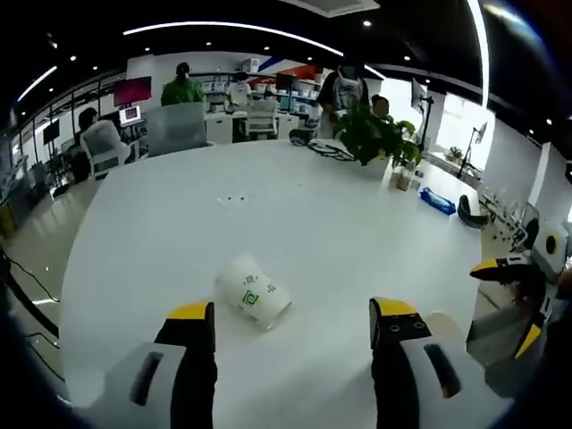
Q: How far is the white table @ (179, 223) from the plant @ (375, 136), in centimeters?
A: 66.1cm
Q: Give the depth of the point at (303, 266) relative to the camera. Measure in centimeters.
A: 31.4cm
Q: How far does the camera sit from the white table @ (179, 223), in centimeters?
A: 36.5cm
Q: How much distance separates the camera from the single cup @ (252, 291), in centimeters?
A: 19.8cm
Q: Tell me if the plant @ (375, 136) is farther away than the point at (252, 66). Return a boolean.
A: false
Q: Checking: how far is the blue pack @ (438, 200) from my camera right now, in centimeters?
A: 58.9cm
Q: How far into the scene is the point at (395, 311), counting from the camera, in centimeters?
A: 7.9cm
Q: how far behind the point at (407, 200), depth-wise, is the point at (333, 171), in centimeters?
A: 13.3cm
